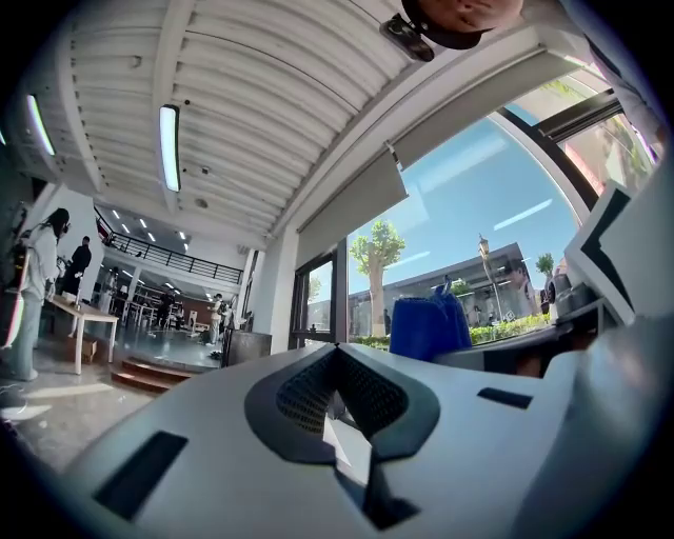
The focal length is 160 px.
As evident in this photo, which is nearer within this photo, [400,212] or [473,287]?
[473,287]

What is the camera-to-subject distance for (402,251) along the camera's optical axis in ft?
4.156

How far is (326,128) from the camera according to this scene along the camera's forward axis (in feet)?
4.515

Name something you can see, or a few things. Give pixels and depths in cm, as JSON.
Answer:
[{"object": "blue cloth", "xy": [428, 326], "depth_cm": 12.0}]

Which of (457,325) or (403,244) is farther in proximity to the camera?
(403,244)

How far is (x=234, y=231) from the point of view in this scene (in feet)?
9.470

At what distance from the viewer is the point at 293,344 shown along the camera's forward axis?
1940mm

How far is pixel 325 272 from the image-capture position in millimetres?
1901

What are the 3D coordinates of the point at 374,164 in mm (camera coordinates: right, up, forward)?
(372, 999, 1374)

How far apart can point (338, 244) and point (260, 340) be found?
117.5 centimetres

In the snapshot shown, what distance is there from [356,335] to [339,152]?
180.1 cm

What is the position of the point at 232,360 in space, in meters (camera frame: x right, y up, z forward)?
(-0.854, -0.773, 1.058)

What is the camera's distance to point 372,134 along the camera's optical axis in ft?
3.837

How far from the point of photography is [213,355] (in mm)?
2748

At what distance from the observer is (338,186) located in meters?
1.753

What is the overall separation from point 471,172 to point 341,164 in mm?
1199

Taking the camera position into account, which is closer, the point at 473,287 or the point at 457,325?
the point at 457,325

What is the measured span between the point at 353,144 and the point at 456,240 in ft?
4.245
